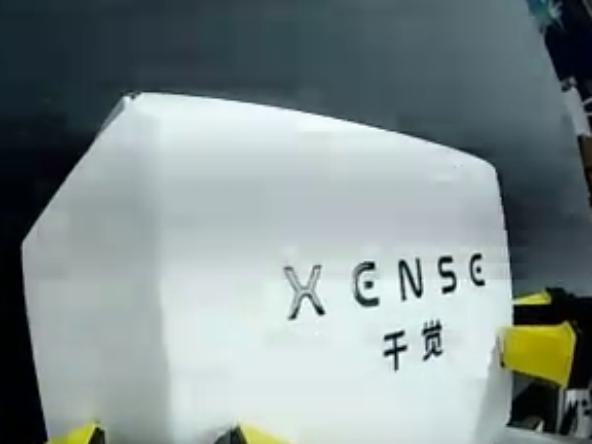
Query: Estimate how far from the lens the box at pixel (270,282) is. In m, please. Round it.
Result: 0.12
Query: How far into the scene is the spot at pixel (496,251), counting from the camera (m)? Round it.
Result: 0.21
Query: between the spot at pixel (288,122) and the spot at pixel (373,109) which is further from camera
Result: spot at pixel (373,109)
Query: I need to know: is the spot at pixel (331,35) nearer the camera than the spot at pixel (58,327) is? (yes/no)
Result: No.
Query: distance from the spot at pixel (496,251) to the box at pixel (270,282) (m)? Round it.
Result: 0.15
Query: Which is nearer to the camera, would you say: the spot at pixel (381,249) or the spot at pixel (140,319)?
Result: spot at pixel (140,319)
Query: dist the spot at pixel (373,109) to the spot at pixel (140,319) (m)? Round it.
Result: 0.17
